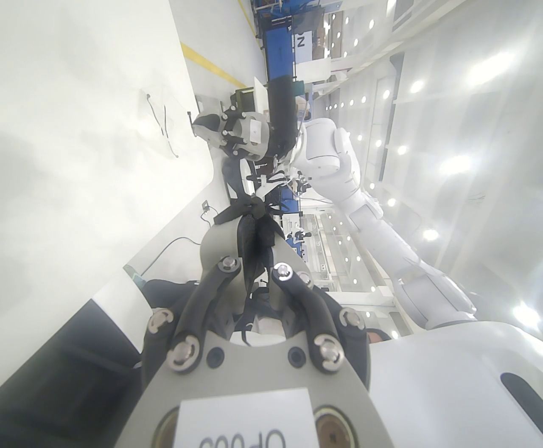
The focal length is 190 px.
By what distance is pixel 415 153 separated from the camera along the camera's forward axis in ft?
13.78

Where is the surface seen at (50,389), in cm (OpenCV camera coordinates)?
(-49.4, 39.2, 44.3)

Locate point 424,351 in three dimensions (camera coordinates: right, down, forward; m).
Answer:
(0.259, 0.205, 0.301)

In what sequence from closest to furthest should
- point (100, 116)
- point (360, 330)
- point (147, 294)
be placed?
point (360, 330) < point (100, 116) < point (147, 294)

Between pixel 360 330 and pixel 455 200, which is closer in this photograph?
pixel 360 330

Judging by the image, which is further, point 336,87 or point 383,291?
point 336,87

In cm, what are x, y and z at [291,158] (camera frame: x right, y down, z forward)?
(5.5, -11.7, 34.3)

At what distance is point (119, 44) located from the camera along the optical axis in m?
0.29

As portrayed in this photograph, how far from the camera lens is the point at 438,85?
11.844ft

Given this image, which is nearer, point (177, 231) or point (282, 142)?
point (282, 142)

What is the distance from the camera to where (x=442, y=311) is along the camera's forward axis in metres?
0.39

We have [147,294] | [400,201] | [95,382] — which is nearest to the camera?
[95,382]

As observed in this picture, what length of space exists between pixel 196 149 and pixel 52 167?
333 mm

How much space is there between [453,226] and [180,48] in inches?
198.24

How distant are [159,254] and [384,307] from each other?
18.037 ft

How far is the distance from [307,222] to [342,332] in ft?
20.35

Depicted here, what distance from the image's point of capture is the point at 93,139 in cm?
24.9

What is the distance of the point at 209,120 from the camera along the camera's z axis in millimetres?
294

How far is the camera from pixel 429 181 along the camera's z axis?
3.96 m

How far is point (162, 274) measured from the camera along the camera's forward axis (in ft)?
4.23

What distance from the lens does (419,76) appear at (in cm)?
393.3

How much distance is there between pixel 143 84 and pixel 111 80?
7.1 cm

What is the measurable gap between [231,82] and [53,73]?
3.23 metres
